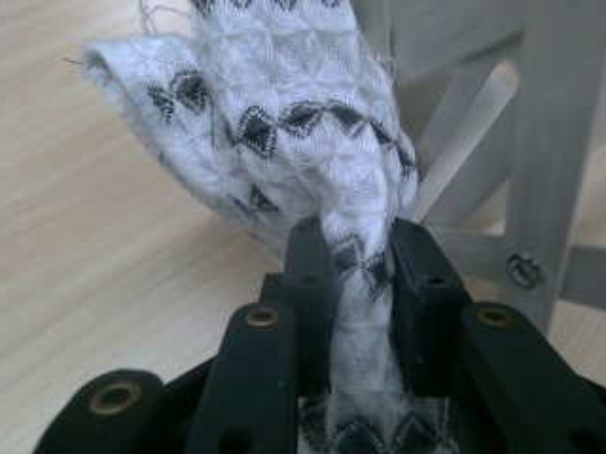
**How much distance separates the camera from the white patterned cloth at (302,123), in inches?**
3.6

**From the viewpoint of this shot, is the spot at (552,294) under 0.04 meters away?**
No.

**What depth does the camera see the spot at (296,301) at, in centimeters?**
7.5

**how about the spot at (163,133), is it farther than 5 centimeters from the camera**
Yes.

